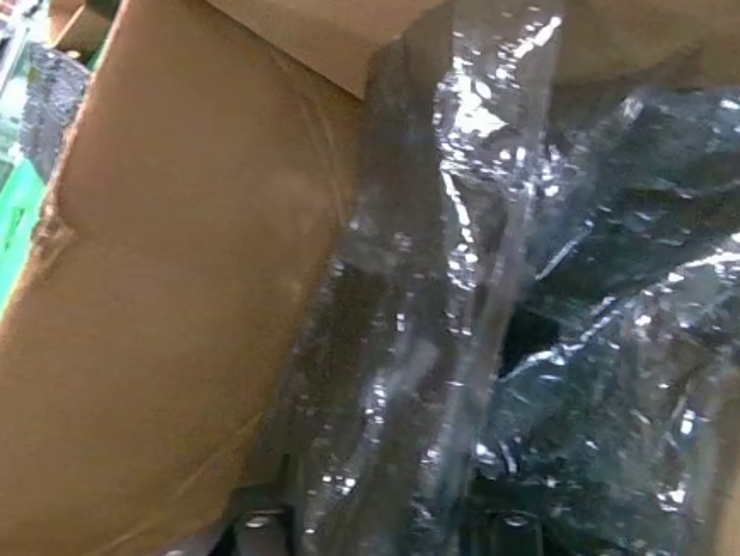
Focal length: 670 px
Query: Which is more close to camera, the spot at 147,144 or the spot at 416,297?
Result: The spot at 416,297
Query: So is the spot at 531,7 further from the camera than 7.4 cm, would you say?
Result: Yes
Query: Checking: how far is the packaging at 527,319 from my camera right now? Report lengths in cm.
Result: Around 23.2 cm
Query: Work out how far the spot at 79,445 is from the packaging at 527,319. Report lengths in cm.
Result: Around 17.3 cm
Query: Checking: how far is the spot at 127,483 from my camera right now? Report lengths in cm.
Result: Around 26.9 cm
